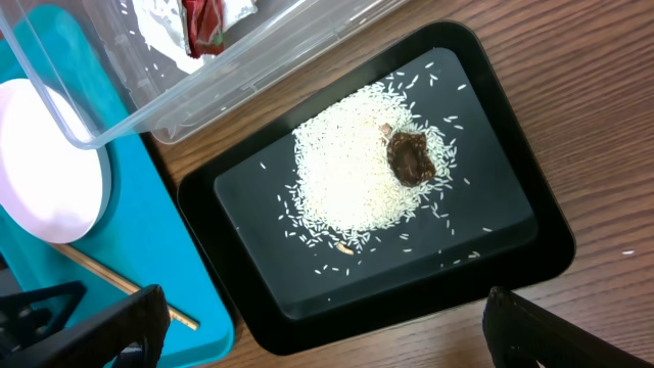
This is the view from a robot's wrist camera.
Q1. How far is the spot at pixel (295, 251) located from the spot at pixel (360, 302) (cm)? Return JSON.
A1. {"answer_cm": 7.6}

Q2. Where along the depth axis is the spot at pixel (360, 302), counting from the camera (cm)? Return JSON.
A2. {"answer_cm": 31.0}

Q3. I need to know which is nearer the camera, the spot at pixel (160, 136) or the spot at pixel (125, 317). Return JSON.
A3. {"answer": "spot at pixel (125, 317)"}

